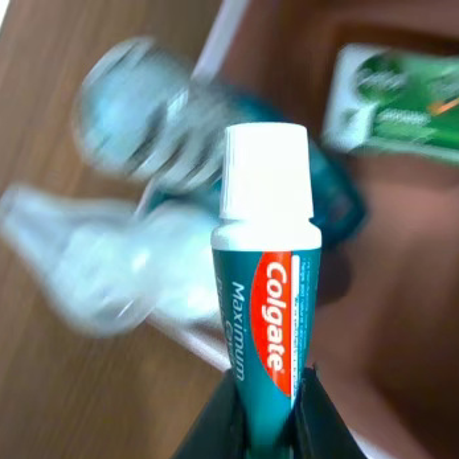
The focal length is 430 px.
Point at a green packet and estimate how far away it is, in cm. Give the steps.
Pixel: (418, 103)
Edge pixels: (413, 152), (423, 55)
Apparent span = √((423 − 413)² + (152 − 55)²) = 98 px
Physical span ≈ 4.9 cm
Distance = focal length × physical span / apparent span = 430 × 4.9 / 98 = 21.5 cm
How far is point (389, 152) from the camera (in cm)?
24.9
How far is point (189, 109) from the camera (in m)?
0.106
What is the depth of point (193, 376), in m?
0.297
